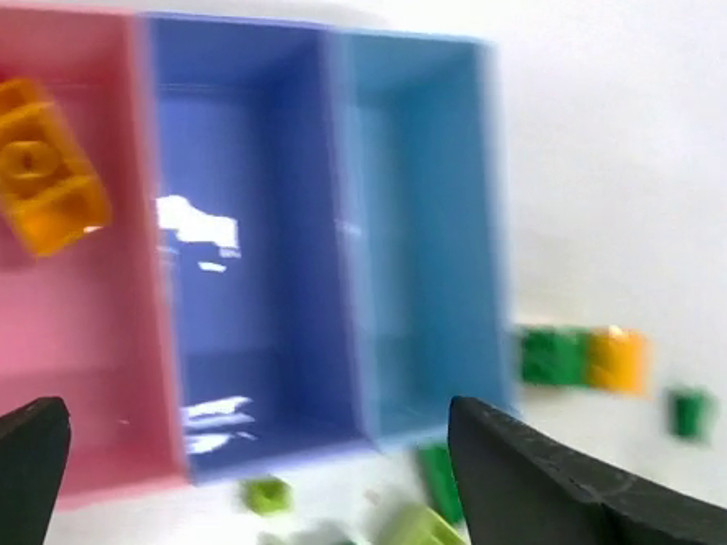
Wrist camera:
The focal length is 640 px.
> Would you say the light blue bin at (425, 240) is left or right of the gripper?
Right
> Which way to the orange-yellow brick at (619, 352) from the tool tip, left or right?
Right
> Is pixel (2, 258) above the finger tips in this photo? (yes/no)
Yes
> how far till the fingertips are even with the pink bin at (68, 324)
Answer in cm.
10.0 centimetres
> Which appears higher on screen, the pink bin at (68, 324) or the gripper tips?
The pink bin at (68, 324)
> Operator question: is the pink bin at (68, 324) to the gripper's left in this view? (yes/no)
Yes
